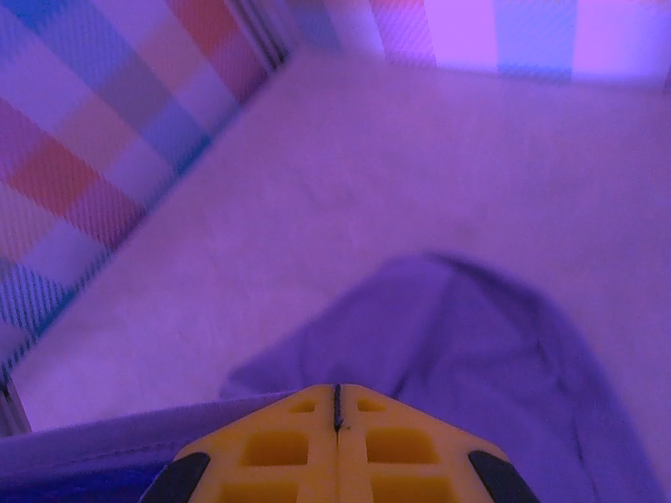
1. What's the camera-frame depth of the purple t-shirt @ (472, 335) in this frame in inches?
13.5 in.
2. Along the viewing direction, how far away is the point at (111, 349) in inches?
21.0 in.
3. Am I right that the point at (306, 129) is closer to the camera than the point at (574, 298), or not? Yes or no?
No.
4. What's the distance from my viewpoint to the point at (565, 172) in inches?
15.8 in.
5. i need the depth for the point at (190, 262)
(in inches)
22.0 in.
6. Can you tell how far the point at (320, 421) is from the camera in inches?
2.9 in.
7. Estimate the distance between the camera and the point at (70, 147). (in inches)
23.4 in.
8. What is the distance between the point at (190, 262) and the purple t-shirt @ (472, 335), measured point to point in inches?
15.0 in.
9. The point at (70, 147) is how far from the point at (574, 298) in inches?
26.1 in.
